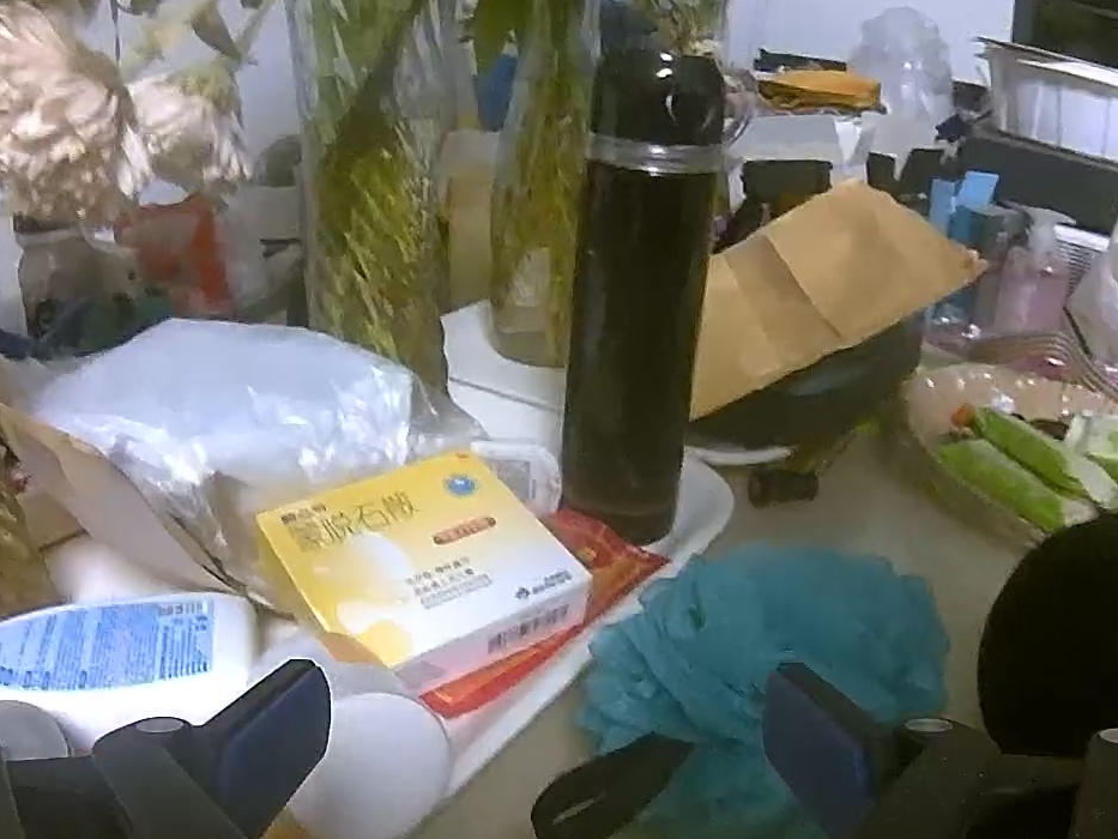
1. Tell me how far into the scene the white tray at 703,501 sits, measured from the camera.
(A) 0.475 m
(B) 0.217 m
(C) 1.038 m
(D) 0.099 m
A
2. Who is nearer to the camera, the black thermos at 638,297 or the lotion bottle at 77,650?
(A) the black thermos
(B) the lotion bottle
B
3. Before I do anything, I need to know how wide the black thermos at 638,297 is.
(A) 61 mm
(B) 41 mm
A
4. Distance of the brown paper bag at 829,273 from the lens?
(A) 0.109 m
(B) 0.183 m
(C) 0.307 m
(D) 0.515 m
D
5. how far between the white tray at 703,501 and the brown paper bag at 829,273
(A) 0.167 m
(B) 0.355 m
A
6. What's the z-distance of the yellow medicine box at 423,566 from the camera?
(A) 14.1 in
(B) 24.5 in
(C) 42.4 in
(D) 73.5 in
A
